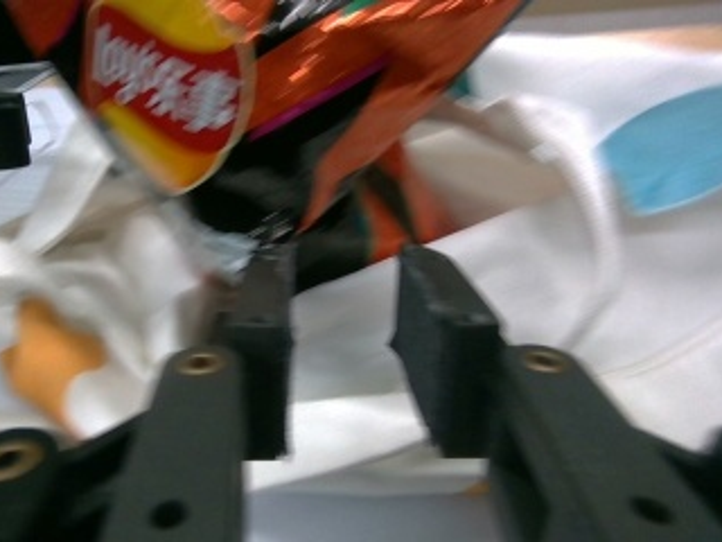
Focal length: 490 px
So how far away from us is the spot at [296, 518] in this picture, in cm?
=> 16.3
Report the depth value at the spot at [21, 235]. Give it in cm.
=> 20.9
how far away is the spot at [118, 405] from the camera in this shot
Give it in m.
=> 0.179
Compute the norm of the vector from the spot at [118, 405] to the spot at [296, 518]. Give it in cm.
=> 8.0
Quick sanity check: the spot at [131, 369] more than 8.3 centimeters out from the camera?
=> Yes
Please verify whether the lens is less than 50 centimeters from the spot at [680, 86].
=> Yes
